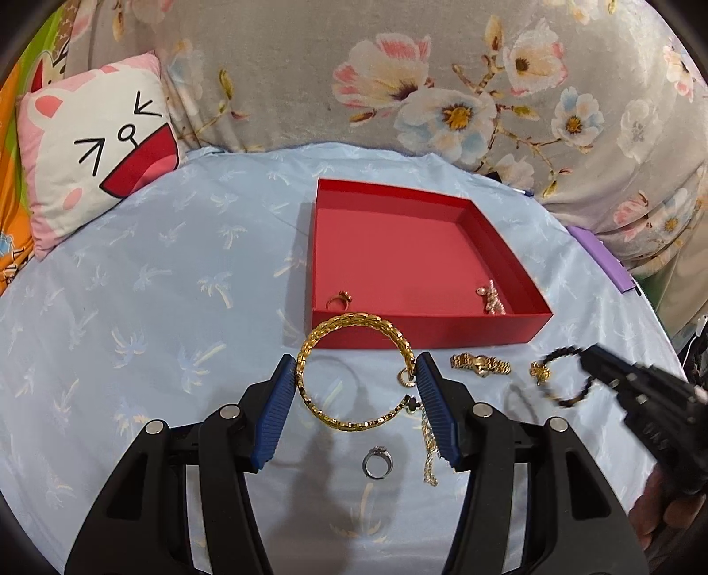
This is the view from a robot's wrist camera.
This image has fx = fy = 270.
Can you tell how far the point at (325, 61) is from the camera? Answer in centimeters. 37.3 cm
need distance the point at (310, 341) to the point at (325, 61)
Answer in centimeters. 50.6 cm
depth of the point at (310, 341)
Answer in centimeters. 13.1 cm
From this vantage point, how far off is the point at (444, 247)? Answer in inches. 14.3 in
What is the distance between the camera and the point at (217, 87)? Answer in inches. 15.3 in
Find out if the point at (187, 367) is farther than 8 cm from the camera yes
